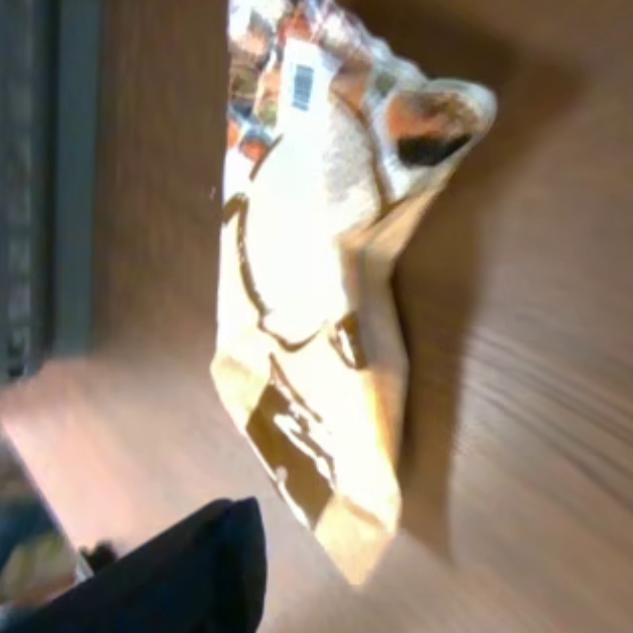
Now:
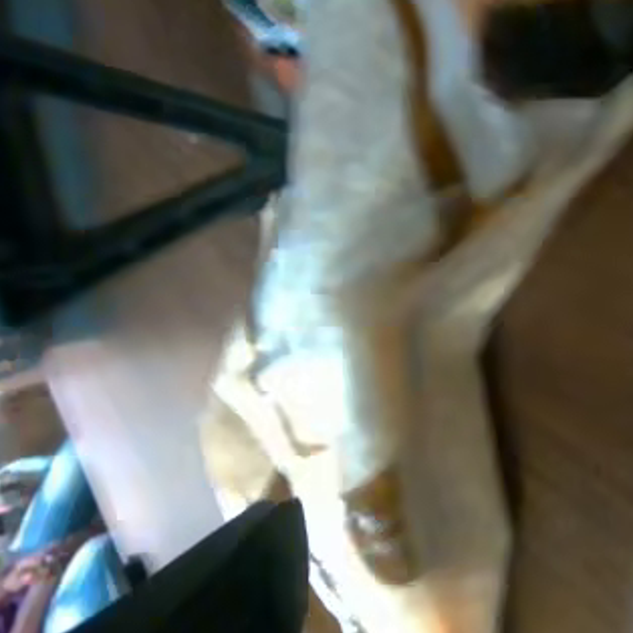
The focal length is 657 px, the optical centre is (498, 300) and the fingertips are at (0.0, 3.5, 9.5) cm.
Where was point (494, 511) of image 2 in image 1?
[398, 347]
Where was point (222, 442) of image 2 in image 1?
[228, 376]
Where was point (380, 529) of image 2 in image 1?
[349, 340]
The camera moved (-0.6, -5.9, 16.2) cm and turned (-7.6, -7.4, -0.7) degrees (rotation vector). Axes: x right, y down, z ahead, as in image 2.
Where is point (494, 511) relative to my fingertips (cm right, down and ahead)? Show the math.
Same point in image 1: (398, 347)
Lens distortion: small
Corrected for the turn = (398, 347) rotated by (7.6, 7.4, 0.7) degrees = (484, 259)
Shift in y = 259 − 511 = -252 px
Pixels from centre = 259 − 300 = -41 px
Depth = (focal length × move down − pixels from centre × move ahead) ÷ shift = (657 × (-5.9) − (-41) × 16.2) ÷ (-252) = (-3876.3 − (-664.2)) ÷ (-252) = -3212.1 ÷ (-252) = 12.7 cm
Right of the camera = (x − centre x) × depth ÷ focal length = (494 − 498) × 12.7 ÷ 657 = -0.1 cm
Down from the camera = (y − centre y) × depth ÷ focal length = (511 − 300) × 12.7 ÷ 657 = 4.1 cm
From the fingertips = (right, down, depth) − fingertips = (-0.1, 4.1, 12.7) − (0.0, 3.5, 9.5) = (-0.1, 0.6, 3.2) cm
Would closing now pinch that exact spot? no
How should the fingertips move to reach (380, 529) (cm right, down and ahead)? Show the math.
Same point in image 1: (349, 340)
Lens distortion: small
Corrected for the turn = (349, 340) rotated by (7.6, 7.4, 0.7) degrees = (436, 251)
Shift in y = 251 − 529 = -278 px
Pixels from centre = 251 − 300 = -49 px
Depth = (focal length × move down − pixels from centre × move ahead) ÷ shift = (657 × (-5.9) − (-49) × 16.2) ÷ (-278) = (-3876.3 − (-793.8)) ÷ (-278) = -3082.5 ÷ (-278) = 11.1 cm
Right of the camera = (x − centre x) × depth ÷ focal length = (380 − 498) × 11.1 ÷ 657 = -2.0 cm
Down from the camera = (y − centre y) × depth ÷ focal length = (529 − 300) × 11.1 ÷ 657 = 3.9 cm
From the fingertips = (right, down, depth) − fingertips = (-2.0, 3.9, 11.1) − (0.0, 3.5, 9.5) = (-2.0, 0.4, 1.6) cm
Would closing now pinch that exact spot? maybe
